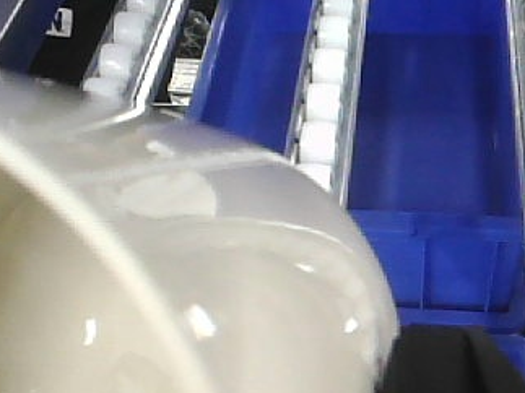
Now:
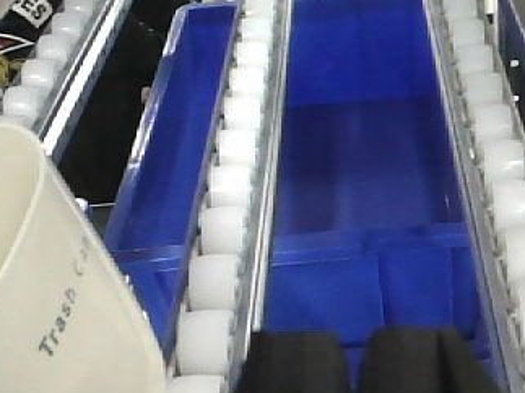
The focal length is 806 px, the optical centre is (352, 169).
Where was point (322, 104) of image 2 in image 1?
[379, 34]
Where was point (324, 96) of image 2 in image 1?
[382, 27]
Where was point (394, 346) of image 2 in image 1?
on the gripper
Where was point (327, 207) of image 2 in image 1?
[375, 153]
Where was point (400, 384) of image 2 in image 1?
on the gripper
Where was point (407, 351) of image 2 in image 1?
on the gripper
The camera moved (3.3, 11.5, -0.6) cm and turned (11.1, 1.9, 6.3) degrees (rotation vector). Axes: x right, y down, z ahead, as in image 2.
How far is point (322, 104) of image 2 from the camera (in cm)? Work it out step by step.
Match in image 1: (379, 34)
Lens distortion: small
Without the rotation = (379, 34) rotated by (-11.1, -1.9, -6.3) degrees = (346, 190)
Disparity in y = 190 - 104 = 86 px
Pixels from centre = 190 - 169 = 21 px
Depth = (focal length · move down - pixels from centre · move ahead) / disparity = (806 · 11.5 - 21 · (-0.6)) / 86 = (9269 - (-12.6)) / 86 = 9281.6 / 86 = 107.9 cm
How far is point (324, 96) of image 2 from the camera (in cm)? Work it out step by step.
Match in image 1: (382, 27)
Lens distortion: small
Without the rotation = (382, 27) rotated by (-11.1, -1.9, -6.3) degrees = (348, 183)
Disparity in y = 183 - 96 = 87 px
Pixels from centre = 183 - 169 = 14 px
Depth = (focal length · move down - pixels from centre · move ahead) / disparity = (806 · 11.5 - 14 · (-0.6)) / 87 = (9269 - (-8.4)) / 87 = 9277.4 / 87 = 106.6 cm
